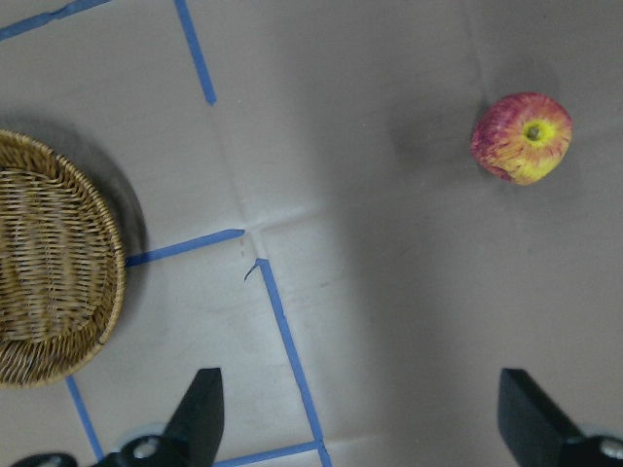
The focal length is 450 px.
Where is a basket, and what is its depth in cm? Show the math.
Location: (61, 250)
Endpoints: (62, 156), (62, 377)
Span in pixels = 377 − 156 = 221 px
Physical span ≈ 20.7 cm
Distance = focal length × physical span / span in pixels = 450 × 20.7 / 221 = 42.1 cm
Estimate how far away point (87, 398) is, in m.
0.46
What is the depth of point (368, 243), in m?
0.42
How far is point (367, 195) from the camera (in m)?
0.42
